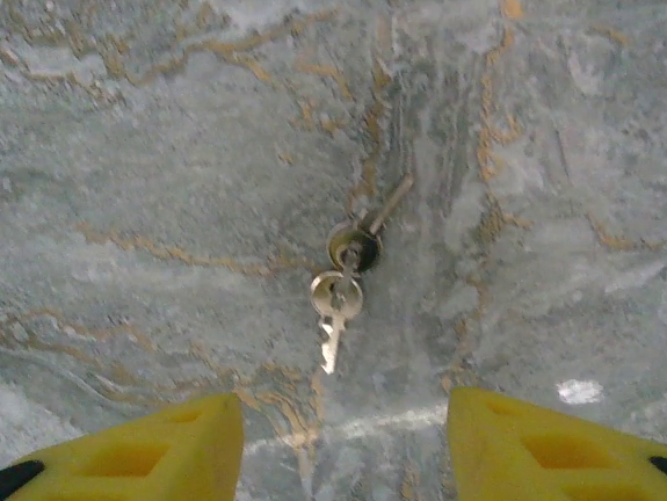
<question>closer one? the marbled table seen at (x=142, y=136) / the spot at (x=48, y=428)</question>
<answer>The marbled table seen at (x=142, y=136).</answer>
<question>closer one? the spot at (x=57, y=340) / the spot at (x=233, y=45)</question>
<answer>The spot at (x=233, y=45).</answer>
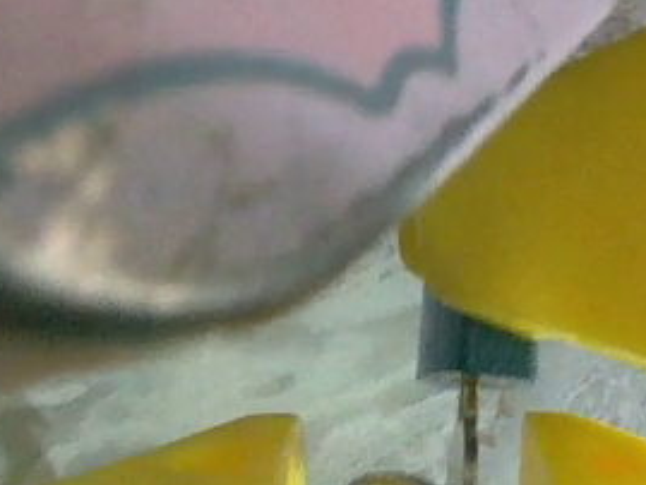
<question>closer one? the padlock seen at (x=471, y=346) / the spot at (x=555, y=351)</question>
<answer>The padlock seen at (x=471, y=346).</answer>
<question>closer one? the spot at (x=486, y=258) / the spot at (x=318, y=354)</question>
<answer>The spot at (x=486, y=258).</answer>
